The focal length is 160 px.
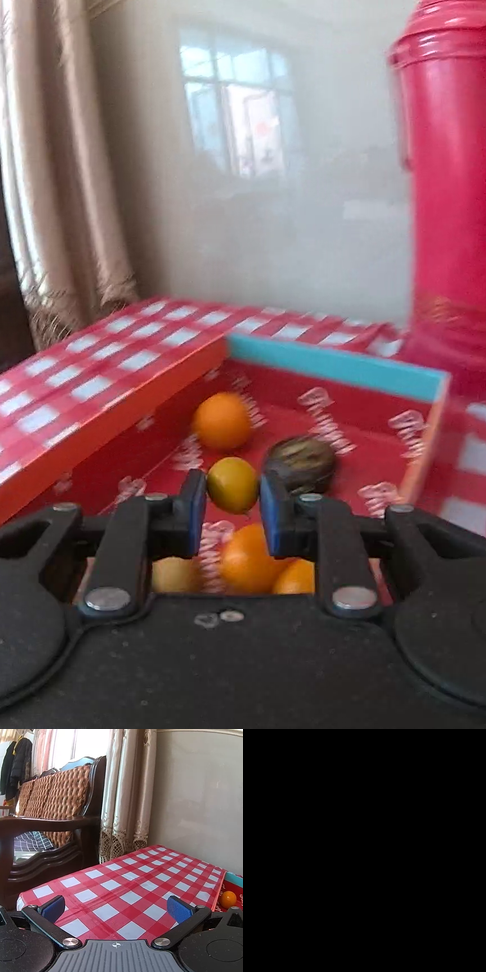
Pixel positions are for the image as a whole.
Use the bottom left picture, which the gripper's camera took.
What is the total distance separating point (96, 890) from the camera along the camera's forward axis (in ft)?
0.96

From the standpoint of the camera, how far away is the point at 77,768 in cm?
77.0

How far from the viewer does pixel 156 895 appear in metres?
0.30

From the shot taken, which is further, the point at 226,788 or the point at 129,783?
the point at 129,783

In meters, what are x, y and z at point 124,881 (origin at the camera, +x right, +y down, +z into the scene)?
(0.006, 0.067, 0.334)

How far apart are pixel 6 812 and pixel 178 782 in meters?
2.04

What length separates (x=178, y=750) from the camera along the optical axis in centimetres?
52.2

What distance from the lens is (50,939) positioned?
0.06m

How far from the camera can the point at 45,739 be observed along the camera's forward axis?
1.29 meters

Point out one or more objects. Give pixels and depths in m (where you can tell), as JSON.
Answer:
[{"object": "dark wooden armchair", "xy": [33, 831]}, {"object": "red checked tablecloth", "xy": [133, 881], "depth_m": 0.336}]

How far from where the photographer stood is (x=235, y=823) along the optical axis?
0.44 meters

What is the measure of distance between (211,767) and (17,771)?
6.447 feet

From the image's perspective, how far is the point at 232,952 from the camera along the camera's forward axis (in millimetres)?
42

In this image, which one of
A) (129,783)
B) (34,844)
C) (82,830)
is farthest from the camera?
(34,844)

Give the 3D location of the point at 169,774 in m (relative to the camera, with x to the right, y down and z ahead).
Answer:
(0.200, -0.316, 0.574)

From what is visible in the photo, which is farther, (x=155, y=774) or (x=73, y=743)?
(x=73, y=743)

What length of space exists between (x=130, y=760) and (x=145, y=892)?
49.1cm

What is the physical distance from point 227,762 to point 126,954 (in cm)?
64.1
